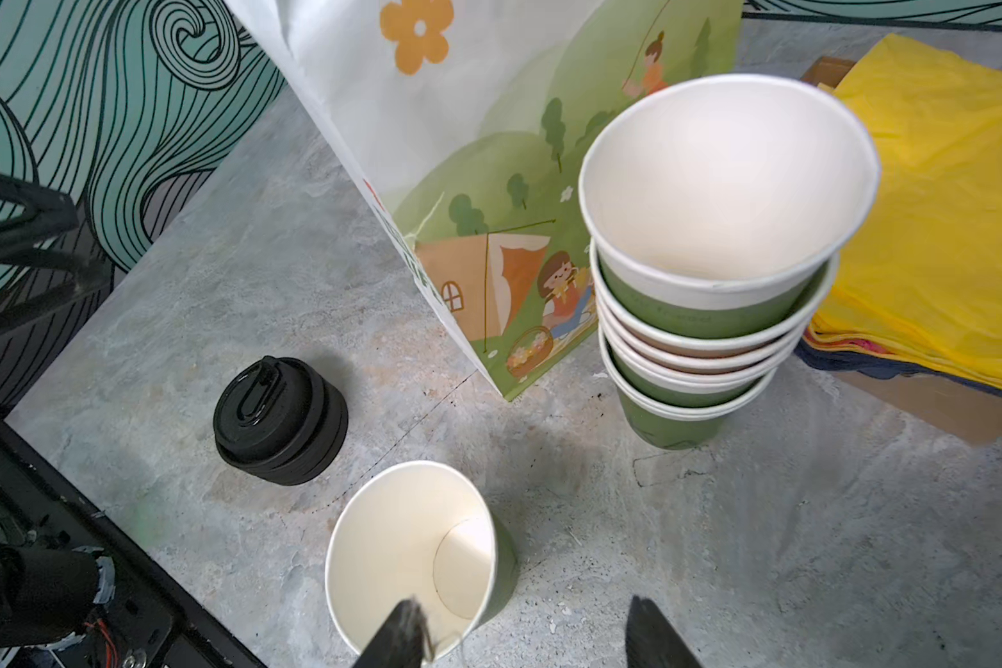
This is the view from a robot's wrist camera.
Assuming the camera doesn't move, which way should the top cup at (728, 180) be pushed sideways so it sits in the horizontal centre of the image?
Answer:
left
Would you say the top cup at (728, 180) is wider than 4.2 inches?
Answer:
no
